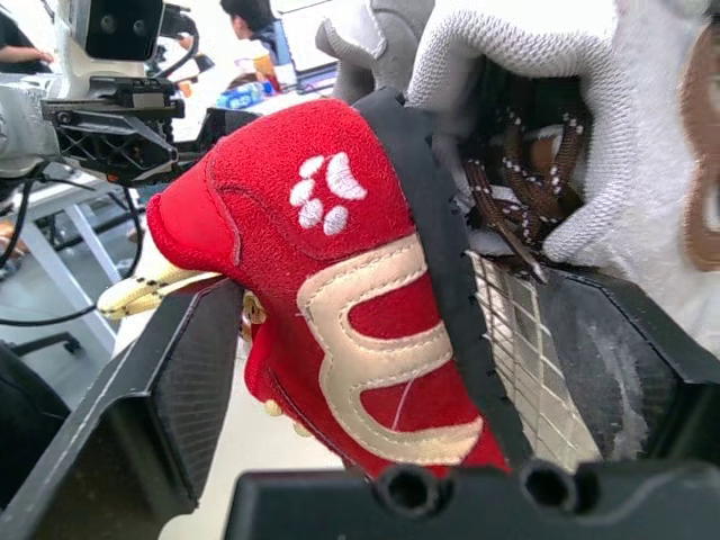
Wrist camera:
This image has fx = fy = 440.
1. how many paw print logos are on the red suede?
There is one paw print logo.
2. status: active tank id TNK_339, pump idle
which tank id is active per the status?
The active tank id is TNK_339.
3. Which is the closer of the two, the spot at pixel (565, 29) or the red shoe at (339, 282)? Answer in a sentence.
In the comparison between the spot at pixel (565, 29) and the red shoe at (339, 282), the closer to the camera is the spot at pixel (565, 29).
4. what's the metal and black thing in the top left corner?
part of a robot arm
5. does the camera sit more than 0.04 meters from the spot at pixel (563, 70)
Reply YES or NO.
YES.
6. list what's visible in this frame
A red shoe, white and grey shoes with brown laces, black gripper fingers, a robot arm, cables, tables and people in the background.
